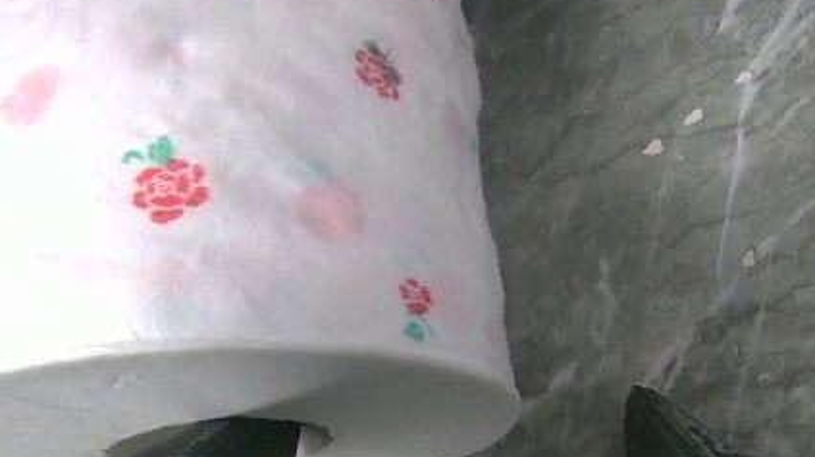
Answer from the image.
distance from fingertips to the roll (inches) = 2.9
